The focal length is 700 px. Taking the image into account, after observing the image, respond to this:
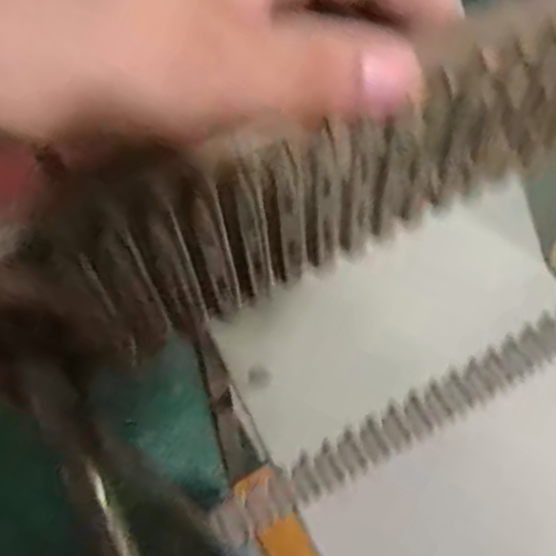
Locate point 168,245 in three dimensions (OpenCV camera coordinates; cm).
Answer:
(-3.3, -1.0, 21.5)

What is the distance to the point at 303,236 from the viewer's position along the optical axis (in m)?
0.248

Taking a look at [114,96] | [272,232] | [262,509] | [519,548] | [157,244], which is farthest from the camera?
[519,548]

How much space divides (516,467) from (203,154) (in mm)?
385

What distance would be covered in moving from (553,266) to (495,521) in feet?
0.622

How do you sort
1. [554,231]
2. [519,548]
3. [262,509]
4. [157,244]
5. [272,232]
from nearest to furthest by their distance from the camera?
[157,244] → [272,232] → [262,509] → [554,231] → [519,548]

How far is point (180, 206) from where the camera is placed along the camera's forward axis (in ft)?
0.676

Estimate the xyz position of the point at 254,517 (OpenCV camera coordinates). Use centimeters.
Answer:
(-1.2, 12.1, 35.3)

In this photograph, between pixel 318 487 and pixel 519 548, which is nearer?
pixel 318 487

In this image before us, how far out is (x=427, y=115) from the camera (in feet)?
0.740

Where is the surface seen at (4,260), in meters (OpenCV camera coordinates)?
(-0.071, -0.004, 0.189)

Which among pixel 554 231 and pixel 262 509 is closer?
pixel 262 509

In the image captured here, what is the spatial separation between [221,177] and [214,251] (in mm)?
33

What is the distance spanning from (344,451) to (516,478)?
0.179 m

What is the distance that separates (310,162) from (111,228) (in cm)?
6.3

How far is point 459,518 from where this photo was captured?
48.2cm

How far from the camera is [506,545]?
0.472m

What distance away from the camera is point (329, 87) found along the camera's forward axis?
19.1cm

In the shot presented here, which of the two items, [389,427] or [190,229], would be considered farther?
[389,427]

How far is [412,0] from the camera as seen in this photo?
21.6 cm

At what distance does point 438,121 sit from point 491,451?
0.329 metres

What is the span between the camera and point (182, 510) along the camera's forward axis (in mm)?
342

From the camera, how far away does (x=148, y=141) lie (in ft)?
0.630
